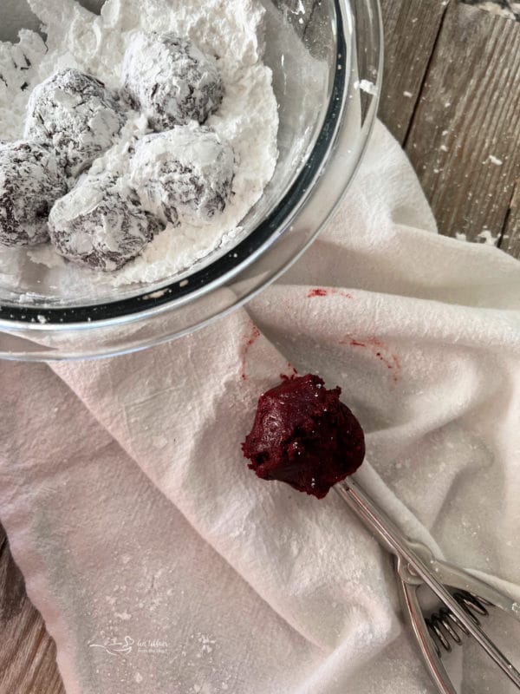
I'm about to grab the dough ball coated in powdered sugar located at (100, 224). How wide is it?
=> 4 centimetres.
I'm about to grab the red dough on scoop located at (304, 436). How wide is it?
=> 4 centimetres.
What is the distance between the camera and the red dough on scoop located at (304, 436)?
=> 36 centimetres.
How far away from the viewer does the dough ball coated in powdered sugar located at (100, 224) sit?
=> 33 centimetres.
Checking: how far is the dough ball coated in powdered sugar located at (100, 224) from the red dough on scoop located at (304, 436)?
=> 10 centimetres.
